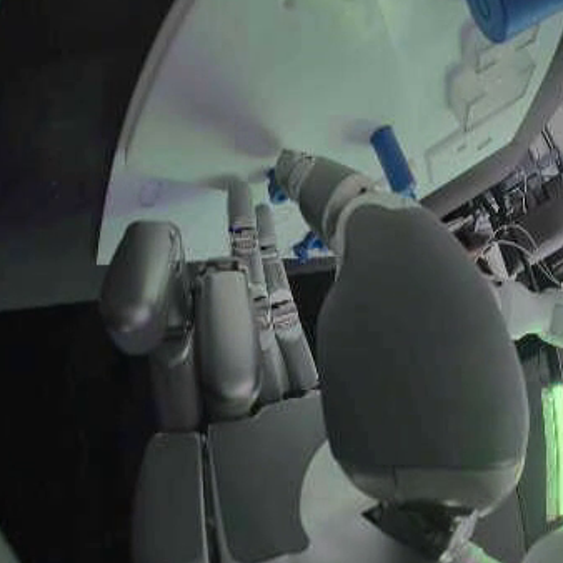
Judging by eye, the peg @ <393, 160> is 11.9 cm from the camera.
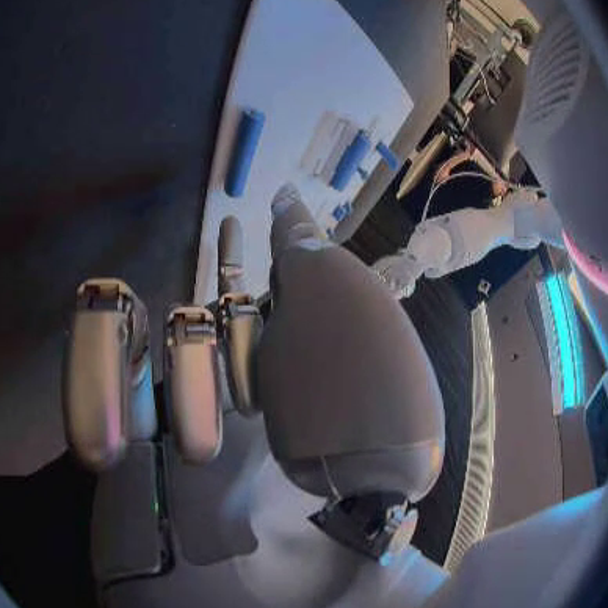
Judging by eye, the slim blue bar @ <245, 149> is 10.8 cm from the camera.
